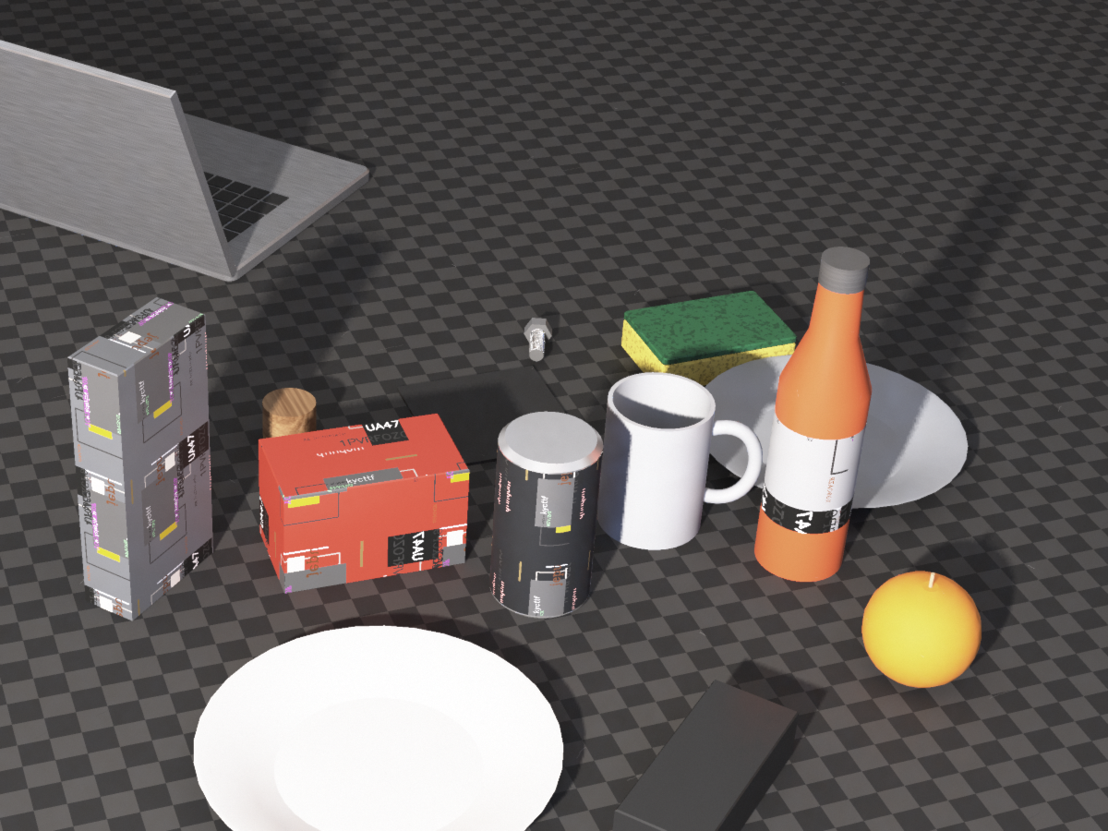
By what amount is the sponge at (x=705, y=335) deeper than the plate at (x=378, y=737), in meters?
0.36 m.
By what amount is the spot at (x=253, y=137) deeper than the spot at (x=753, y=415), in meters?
0.32 m.
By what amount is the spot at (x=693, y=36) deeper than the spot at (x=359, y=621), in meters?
0.82 m.
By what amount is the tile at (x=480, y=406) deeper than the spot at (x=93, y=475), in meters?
0.28 m.
